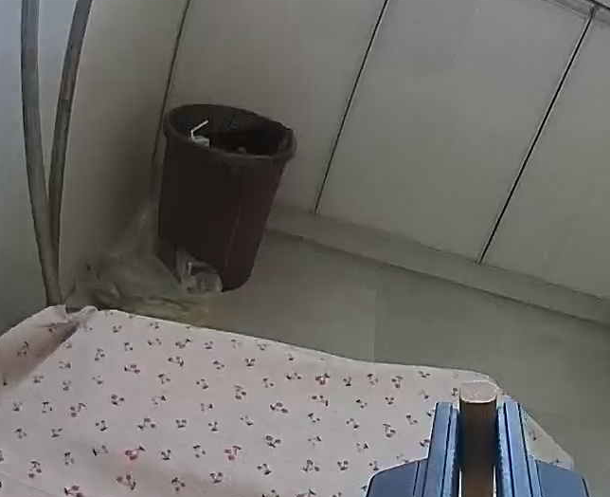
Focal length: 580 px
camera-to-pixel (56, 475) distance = 0.4 m
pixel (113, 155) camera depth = 1.0 m
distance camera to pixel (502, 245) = 1.3 m
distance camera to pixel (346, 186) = 1.3 m
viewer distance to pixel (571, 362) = 1.2 m
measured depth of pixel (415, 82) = 1.1 m
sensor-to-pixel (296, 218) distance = 1.3 m
